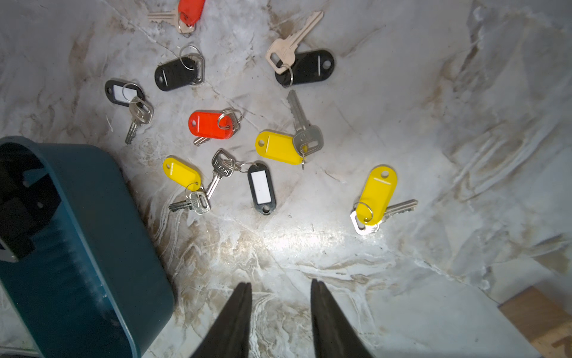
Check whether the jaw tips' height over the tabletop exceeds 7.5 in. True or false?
false
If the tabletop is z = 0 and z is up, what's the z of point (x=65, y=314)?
about 1.5 in
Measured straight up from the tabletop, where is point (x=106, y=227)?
about 1.8 in
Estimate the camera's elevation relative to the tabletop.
about 7.1 in
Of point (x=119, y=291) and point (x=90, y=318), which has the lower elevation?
point (x=90, y=318)
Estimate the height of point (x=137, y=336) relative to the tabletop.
about 2.5 in
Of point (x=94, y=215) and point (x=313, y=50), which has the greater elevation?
point (x=94, y=215)
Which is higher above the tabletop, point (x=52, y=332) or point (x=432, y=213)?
point (x=52, y=332)
